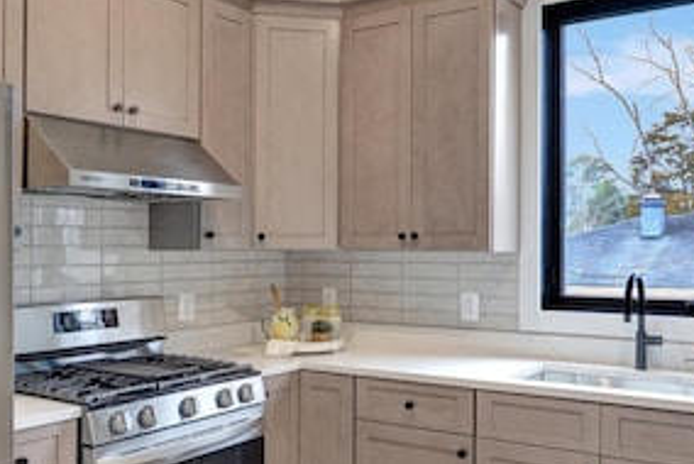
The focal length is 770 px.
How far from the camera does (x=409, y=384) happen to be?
297 centimetres

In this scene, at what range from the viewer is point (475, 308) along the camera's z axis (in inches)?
137

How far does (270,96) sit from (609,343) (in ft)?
6.01

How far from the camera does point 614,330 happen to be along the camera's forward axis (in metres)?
3.10

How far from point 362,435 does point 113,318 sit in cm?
111

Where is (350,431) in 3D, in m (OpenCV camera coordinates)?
(0.02, 0.82, 3.13)

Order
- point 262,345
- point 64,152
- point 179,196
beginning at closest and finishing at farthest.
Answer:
point 64,152 < point 179,196 < point 262,345

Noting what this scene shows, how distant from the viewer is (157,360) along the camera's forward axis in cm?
315

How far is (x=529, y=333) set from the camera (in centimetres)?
333

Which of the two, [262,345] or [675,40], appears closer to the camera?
[675,40]

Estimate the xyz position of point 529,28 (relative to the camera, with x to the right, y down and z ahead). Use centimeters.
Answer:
(80, -88, 338)

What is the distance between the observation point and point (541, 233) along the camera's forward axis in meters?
3.33

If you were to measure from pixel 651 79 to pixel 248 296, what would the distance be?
2.12 meters

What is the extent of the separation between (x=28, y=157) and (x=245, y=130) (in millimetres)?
1064

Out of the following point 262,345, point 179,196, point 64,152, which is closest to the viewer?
point 64,152

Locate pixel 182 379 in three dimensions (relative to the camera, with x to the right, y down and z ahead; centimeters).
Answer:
(-56, 52, 269)

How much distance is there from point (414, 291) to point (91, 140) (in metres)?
1.63

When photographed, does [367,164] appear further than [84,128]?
Yes

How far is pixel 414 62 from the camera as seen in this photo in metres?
3.38

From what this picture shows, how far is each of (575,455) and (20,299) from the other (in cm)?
206

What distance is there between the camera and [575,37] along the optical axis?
336 cm

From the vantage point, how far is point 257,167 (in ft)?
11.5
